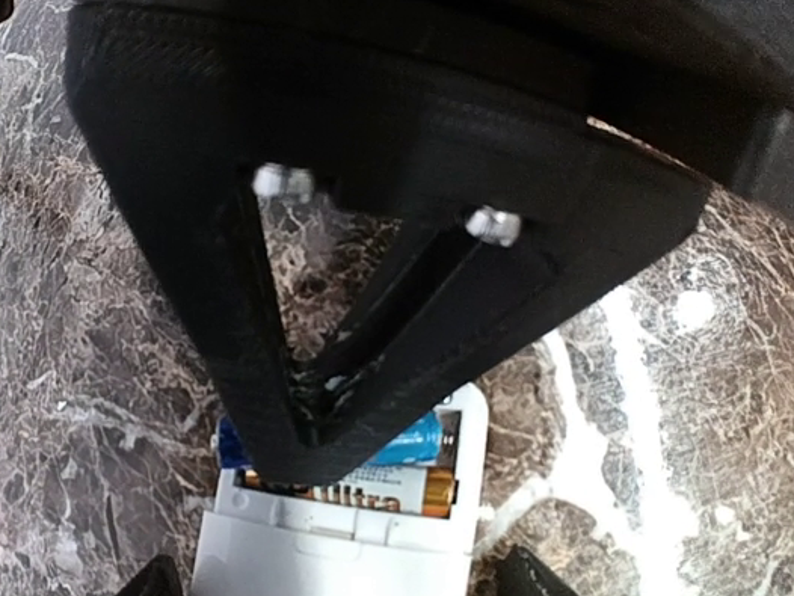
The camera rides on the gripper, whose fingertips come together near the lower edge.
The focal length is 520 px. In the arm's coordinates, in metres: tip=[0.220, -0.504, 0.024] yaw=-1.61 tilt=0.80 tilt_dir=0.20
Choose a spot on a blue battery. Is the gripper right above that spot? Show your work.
Blue battery: at (418, 444)
Going straight down, the gripper lands at: (342, 580)
Error right in the image ≈ 0.016 m
Error up in the image ≈ 0.027 m
Image right, in the arm's axes = (cos(yaw), sin(yaw)) = (cos(-1.61), sin(-1.61)) = (-0.039, -0.999)
Image up, in the arm's axes = (-sin(yaw), cos(yaw)) = (0.999, -0.039)
Move = error right × image right + error up × image up = 0.016 × (-0.039, -0.999) + 0.027 × (0.999, -0.039) = (0.026, -0.017) m
Target = tip + move = (0.220, -0.504) + (0.026, -0.017) = (0.246, -0.521) m
Distance to move = √(0.026² + (-0.017)²) = 0.031 m
Lined up (within 0.02 m)? 0.031 ≥ 0.02, so no
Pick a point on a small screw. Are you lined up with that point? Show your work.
Small screw: at (491, 225)
Going straight down, the gripper lands at: (342, 580)
Error right in the image ≈ 0.028 m
Error up in the image ≈ 0.042 m
Image right, in the arm's axes = (cos(yaw), sin(yaw)) = (cos(-1.61), sin(-1.61)) = (-0.039, -0.999)
Image up, in the arm's axes = (-sin(yaw), cos(yaw)) = (0.999, -0.039)
Move = error right × image right + error up × image up = 0.028 × (-0.039, -0.999) + 0.042 × (0.999, -0.039) = (0.041, -0.030) m
Target = tip + move = (0.220, -0.504) + (0.041, -0.030) = (0.261, -0.534) m
Distance to move = √(0.041² + (-0.030)²) = 0.051 m
Lined up (within 0.02 m)? 0.051 ≥ 0.02, so no
